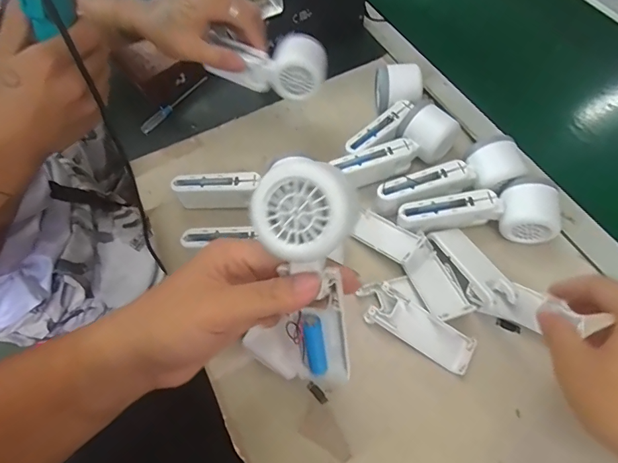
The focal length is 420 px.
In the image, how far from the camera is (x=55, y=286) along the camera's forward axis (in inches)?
23.56

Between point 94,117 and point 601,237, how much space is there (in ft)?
1.749

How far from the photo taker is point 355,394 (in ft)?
1.280

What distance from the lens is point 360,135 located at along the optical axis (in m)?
0.500

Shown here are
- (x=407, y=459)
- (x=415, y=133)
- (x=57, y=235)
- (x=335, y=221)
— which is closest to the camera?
(x=335, y=221)

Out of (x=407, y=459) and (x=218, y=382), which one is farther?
(x=218, y=382)

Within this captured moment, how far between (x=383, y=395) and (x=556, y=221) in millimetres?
247

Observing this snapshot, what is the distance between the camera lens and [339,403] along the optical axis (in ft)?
1.272

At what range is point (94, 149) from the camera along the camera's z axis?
2.504 feet

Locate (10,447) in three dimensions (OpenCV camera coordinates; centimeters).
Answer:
(-18.4, 13.3, 25.8)

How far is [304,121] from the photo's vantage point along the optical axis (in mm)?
581

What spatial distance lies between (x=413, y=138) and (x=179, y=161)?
11.80 inches

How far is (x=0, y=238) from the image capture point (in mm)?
410

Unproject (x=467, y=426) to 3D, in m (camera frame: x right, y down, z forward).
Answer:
(0.141, 0.174, 0.372)

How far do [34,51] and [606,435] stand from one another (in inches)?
19.33

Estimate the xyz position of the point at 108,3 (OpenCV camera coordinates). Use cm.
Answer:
(-22.8, -25.8, 47.4)

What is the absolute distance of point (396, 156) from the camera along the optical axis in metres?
0.482

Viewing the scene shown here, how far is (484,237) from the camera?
46.5cm

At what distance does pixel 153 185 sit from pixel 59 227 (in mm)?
179

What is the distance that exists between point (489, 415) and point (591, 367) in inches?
5.43

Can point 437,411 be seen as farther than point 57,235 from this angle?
No

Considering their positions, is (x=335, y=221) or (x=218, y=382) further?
(x=218, y=382)

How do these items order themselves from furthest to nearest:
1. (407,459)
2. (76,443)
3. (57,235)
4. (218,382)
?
(57,235)
(218,382)
(407,459)
(76,443)
